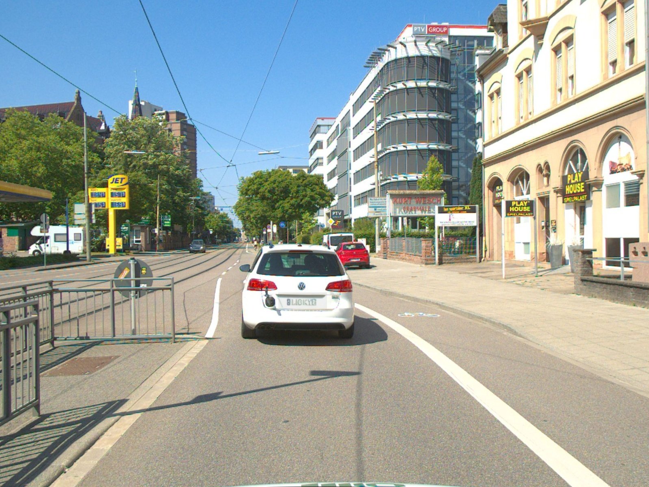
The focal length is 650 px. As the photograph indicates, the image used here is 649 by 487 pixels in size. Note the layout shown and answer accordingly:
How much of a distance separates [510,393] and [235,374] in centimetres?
300

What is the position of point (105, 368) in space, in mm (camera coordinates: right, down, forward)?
(-2670, 1449, 7975)

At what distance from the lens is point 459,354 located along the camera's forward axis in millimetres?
8789

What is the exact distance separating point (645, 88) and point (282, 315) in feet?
46.7

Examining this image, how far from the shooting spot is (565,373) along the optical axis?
7.65 meters

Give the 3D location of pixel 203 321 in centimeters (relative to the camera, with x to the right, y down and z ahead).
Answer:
(-225, 139, 1219)

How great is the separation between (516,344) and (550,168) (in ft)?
55.0

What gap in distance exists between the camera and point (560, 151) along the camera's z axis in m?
24.1

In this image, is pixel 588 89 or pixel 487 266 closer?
pixel 588 89

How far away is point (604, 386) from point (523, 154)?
22.0 m

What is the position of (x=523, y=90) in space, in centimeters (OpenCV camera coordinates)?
(858, -628, 2823)

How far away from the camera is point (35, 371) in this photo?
565 cm

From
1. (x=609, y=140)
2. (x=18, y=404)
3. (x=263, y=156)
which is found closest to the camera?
(x=18, y=404)

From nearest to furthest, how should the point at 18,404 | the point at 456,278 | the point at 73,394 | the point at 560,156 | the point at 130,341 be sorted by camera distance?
the point at 18,404 < the point at 73,394 < the point at 130,341 < the point at 456,278 < the point at 560,156

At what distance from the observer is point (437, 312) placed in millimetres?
14248

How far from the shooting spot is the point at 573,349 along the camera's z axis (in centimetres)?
943

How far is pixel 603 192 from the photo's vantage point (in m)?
21.3

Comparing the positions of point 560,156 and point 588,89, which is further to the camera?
point 560,156

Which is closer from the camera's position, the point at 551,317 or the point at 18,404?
the point at 18,404

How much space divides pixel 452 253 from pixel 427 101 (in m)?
37.6

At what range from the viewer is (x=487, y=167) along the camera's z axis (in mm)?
33028

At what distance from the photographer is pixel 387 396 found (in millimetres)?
6498

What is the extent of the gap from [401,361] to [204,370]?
2465 mm
